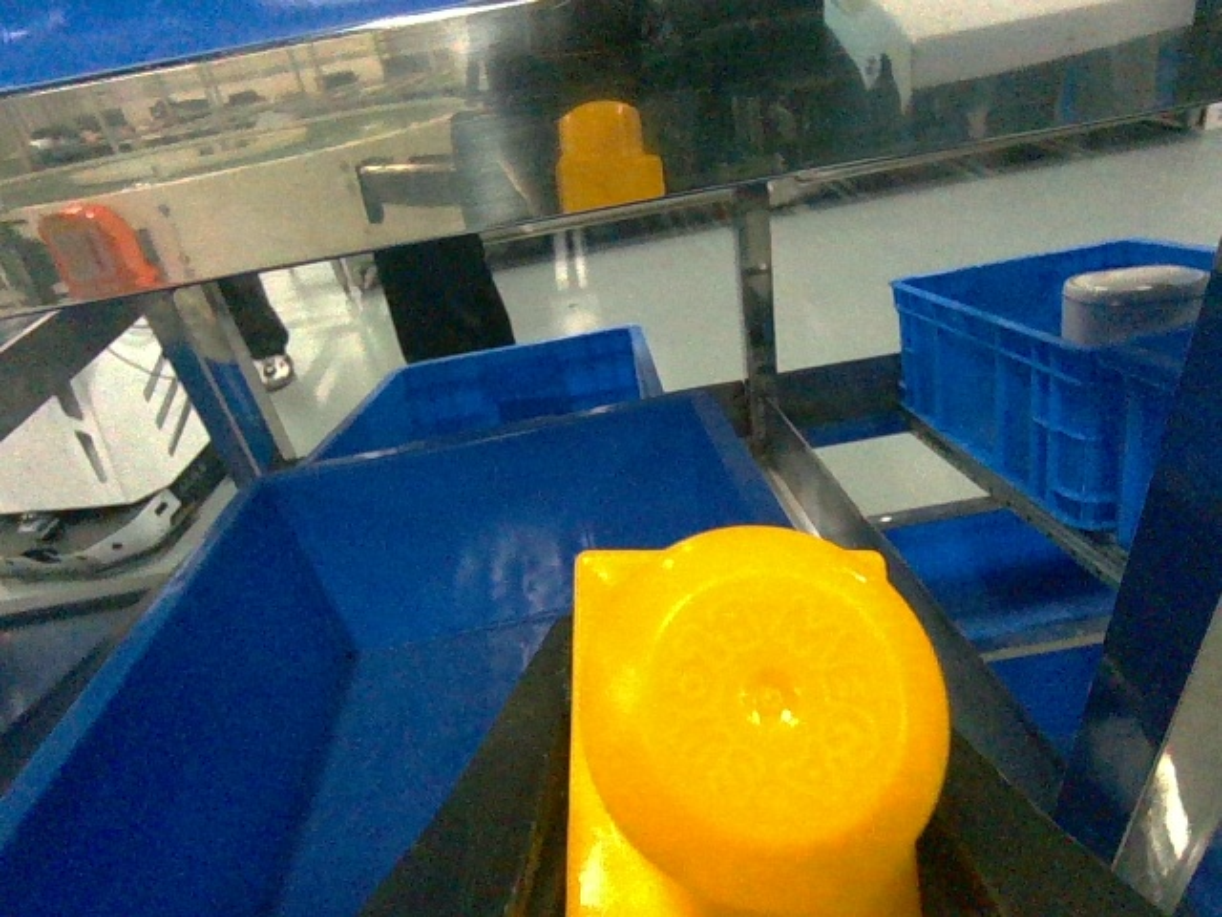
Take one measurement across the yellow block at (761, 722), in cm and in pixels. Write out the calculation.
Real size: about 3.0 cm
Edges: (573, 722), (948, 722)
Size in the image = 948 - 573 = 375 px
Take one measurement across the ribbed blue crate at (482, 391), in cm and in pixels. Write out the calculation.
Real size: about 33.0 cm
Edges: (350, 417), (652, 359)
Size in the image = sqrt((652 - 350)^2 + (417 - 359)^2) = 308 px
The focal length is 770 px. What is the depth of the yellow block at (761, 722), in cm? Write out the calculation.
Depth = focal length * real size / size in the image = 770 * 3.0 / 375 = 6.2 cm
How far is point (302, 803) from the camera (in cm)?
50.0
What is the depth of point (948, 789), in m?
0.07
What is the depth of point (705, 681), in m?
0.06
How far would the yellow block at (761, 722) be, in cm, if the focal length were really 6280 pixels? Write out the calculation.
Depth = focal length * real size / size in the image = 6280 * 3.0 / 375 = 50.2 cm
